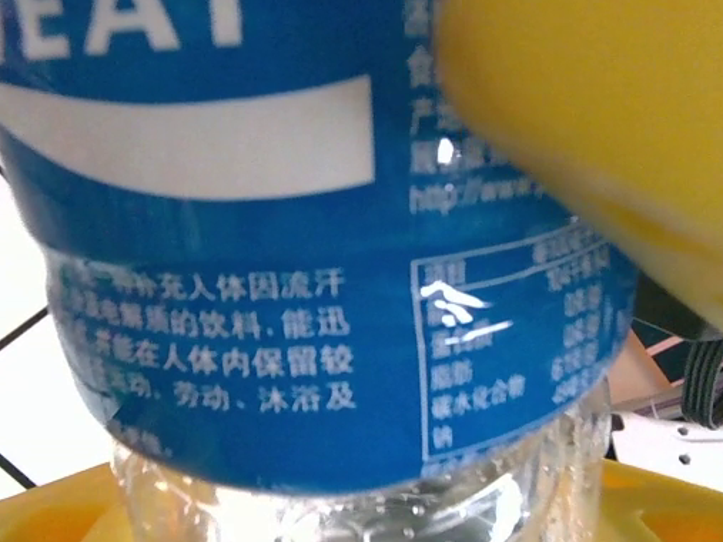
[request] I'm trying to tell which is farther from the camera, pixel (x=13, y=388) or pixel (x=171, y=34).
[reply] pixel (x=13, y=388)
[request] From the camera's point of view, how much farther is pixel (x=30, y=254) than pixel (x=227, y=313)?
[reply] 232 millimeters
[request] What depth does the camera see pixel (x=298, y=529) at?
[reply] 60 millimeters
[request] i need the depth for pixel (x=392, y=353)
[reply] 53 millimeters
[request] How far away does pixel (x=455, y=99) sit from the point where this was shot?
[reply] 48 millimeters
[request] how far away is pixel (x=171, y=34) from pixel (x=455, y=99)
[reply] 24 millimeters
